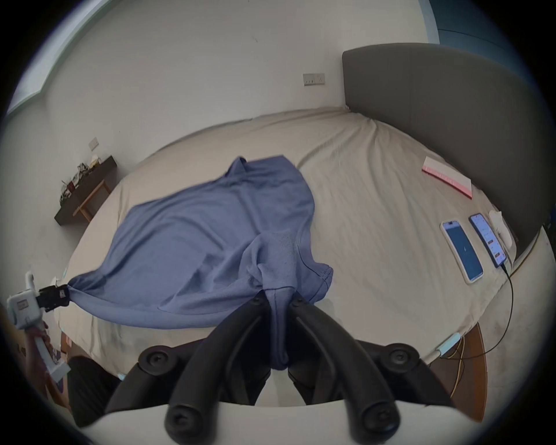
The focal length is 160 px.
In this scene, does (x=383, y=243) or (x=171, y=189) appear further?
(x=171, y=189)

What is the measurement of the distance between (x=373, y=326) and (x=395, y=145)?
0.668 meters

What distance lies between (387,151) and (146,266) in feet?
2.721

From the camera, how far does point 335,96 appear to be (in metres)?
1.064

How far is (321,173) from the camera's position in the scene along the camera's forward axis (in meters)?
0.430

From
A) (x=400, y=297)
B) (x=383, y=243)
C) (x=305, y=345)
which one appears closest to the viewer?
(x=305, y=345)

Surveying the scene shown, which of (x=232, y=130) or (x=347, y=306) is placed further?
(x=232, y=130)

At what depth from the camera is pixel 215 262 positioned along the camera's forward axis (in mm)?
290

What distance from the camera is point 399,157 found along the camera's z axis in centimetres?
45.1

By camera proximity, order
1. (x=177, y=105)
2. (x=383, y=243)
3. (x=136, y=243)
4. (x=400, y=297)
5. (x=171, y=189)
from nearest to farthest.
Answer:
(x=400, y=297) → (x=383, y=243) → (x=136, y=243) → (x=171, y=189) → (x=177, y=105)

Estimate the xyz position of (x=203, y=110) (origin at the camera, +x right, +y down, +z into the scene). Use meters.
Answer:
(-0.586, -0.893, 1.022)

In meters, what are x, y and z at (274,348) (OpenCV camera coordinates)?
(-0.002, 0.078, 0.083)

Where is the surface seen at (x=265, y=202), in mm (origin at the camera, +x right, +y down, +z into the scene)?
(-27, -48, 379)

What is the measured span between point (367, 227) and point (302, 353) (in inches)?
11.09

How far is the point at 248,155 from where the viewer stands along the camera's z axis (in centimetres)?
59.3

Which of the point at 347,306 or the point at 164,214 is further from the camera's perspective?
the point at 164,214

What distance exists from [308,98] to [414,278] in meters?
1.403

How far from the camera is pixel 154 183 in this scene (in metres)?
0.630

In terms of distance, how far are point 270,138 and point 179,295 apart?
0.701m

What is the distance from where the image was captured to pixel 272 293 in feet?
0.323

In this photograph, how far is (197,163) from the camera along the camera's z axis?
650 millimetres

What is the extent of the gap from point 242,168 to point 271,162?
0.091 m

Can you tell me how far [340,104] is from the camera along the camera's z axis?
111.6 centimetres
